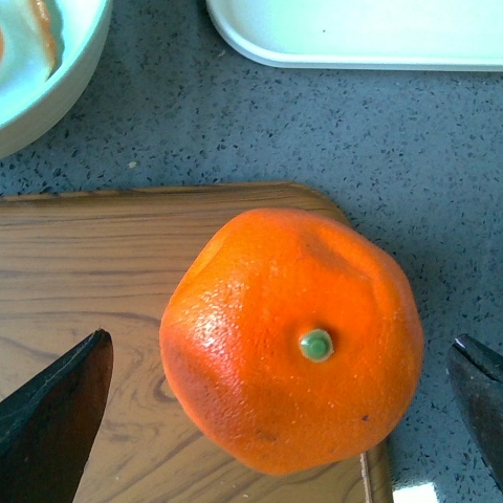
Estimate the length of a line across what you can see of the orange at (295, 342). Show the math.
Actual size ≈ 6.5 cm
Edges: (222, 447), (367, 240)
Apparent size = √((367 - 222)² + (447 - 240)²) = 253 px
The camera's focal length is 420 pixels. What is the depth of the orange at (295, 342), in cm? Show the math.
Distance = focal length × actual size / apparent size = 420 × 6.5 / 253 = 10.8 cm
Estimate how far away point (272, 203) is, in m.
0.168
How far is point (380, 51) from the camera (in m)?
0.202
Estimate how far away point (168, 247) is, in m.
0.160
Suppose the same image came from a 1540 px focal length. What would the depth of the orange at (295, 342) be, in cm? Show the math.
Distance = focal length × actual size / apparent size = 1540 × 6.5 / 253 = 39.6 cm
